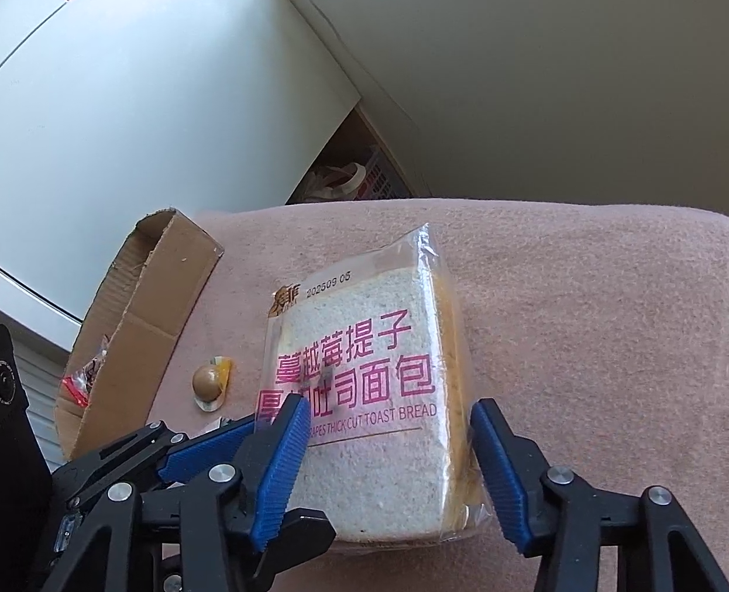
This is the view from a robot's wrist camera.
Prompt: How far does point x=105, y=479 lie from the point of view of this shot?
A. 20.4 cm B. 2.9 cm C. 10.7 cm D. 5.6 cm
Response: C.

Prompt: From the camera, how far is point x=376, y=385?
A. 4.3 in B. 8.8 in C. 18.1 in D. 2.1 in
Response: A.

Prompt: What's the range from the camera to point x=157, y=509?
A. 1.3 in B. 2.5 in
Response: B.

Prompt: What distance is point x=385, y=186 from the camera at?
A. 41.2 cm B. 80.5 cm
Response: B.

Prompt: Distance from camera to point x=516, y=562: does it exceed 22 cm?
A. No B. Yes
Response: A.

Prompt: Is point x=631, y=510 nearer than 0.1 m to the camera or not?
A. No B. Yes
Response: B.

